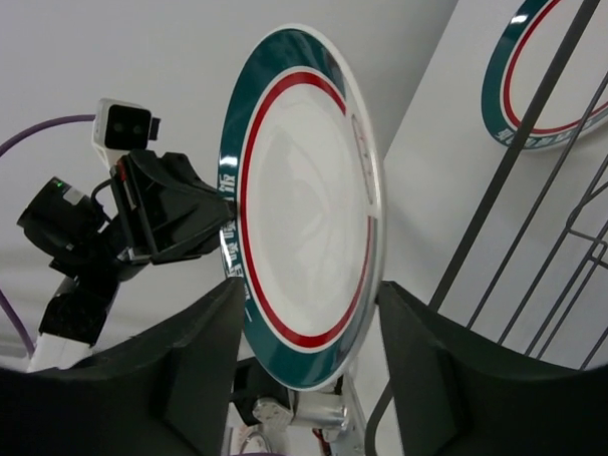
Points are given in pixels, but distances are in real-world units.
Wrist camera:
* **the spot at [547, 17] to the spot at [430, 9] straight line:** 347 millimeters
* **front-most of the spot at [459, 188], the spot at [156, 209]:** The spot at [156, 209]
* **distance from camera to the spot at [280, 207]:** 258 millimeters
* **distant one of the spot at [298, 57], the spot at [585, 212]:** The spot at [585, 212]
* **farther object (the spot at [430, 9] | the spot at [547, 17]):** The spot at [430, 9]
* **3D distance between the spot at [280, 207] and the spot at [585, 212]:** 249 millimeters
